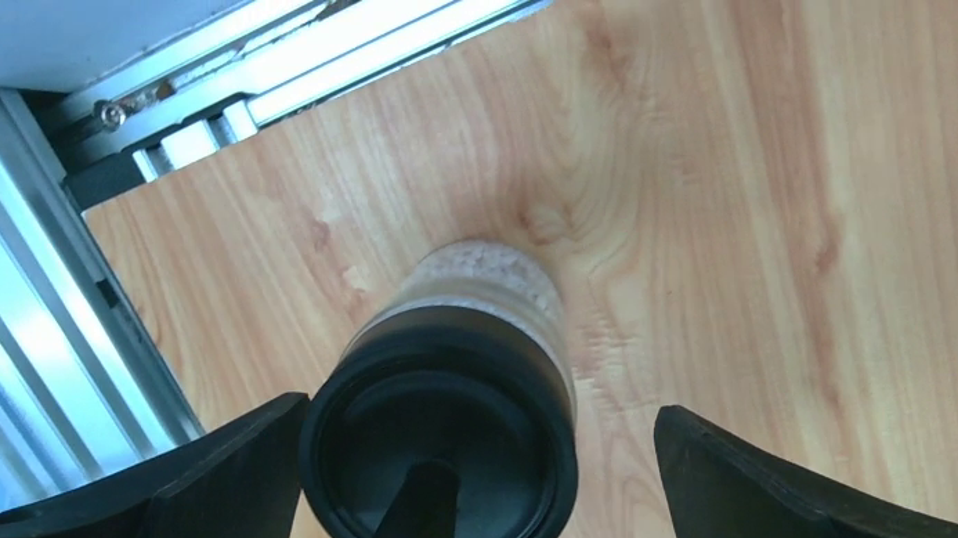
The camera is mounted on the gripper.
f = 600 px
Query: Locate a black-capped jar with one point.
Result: column 440, row 464
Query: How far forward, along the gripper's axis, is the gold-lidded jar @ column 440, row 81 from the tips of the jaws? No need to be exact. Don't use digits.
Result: not in frame
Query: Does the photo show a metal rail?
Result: yes
